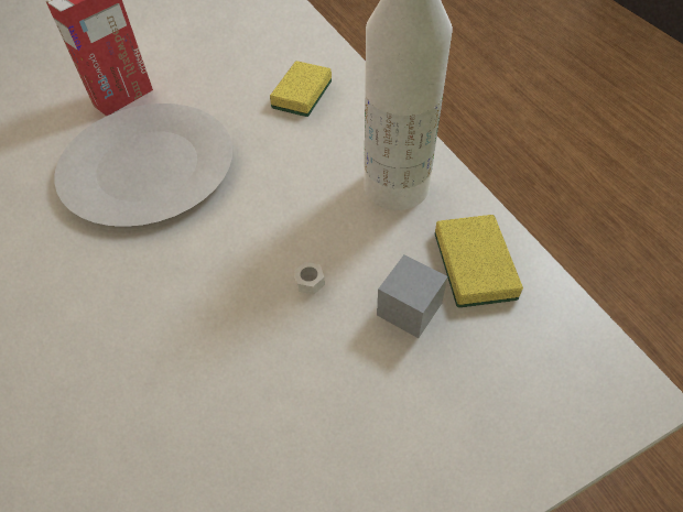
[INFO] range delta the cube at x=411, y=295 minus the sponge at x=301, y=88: -10.3 inches
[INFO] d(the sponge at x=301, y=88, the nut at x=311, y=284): 13.9 inches
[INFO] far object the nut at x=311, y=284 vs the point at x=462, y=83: the point at x=462, y=83
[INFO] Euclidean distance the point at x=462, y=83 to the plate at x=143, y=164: 64.8 inches
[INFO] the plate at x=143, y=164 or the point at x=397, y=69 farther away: the plate at x=143, y=164
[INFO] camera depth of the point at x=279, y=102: 33.6 inches
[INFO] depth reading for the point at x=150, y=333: 25.2 inches
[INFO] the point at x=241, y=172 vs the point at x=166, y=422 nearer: the point at x=166, y=422
